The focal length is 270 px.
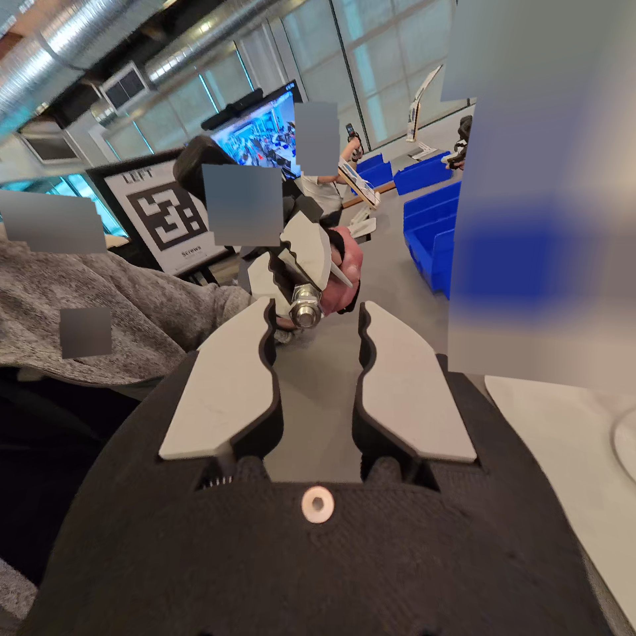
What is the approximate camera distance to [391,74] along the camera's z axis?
3.937m

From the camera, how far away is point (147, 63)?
11.746ft

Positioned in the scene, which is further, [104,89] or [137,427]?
[104,89]

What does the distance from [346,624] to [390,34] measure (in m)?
5.515

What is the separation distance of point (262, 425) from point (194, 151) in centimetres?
22.2

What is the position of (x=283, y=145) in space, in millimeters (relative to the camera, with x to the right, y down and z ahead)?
(-454, -2264, 3497)

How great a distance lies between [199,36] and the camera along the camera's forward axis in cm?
338.4

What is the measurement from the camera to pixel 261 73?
3891mm

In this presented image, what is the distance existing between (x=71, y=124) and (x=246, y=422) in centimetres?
631.6

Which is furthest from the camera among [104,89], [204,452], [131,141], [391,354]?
[131,141]

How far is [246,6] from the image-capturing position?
3203mm

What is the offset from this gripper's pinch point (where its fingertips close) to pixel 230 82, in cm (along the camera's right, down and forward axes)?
(-131.4, -353.4, 387.0)

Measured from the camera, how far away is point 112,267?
0.372 m

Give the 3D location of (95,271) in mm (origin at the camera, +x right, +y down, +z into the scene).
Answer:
(-285, -60, 342)

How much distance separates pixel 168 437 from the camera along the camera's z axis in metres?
0.066

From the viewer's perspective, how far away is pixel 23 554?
0.206 metres

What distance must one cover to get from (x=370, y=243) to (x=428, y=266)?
1.149ft

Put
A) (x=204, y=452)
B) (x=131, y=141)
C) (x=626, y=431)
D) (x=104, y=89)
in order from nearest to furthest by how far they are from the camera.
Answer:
(x=204, y=452) < (x=626, y=431) < (x=104, y=89) < (x=131, y=141)

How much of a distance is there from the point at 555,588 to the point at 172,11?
536.2 centimetres

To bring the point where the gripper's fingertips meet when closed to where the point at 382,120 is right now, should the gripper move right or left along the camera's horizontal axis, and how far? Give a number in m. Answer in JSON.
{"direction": "right", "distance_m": 1.026}

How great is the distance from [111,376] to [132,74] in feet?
16.823

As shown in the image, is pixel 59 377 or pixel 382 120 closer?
pixel 59 377

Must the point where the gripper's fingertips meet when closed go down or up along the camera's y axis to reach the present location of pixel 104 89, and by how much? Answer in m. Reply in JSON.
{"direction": "up", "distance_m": 3.105}

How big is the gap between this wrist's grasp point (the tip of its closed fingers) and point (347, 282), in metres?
0.066

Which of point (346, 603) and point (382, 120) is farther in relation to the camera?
point (382, 120)

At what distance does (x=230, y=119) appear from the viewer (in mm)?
3461

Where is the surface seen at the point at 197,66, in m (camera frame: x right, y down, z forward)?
(-1.781, -3.707, 3.937)
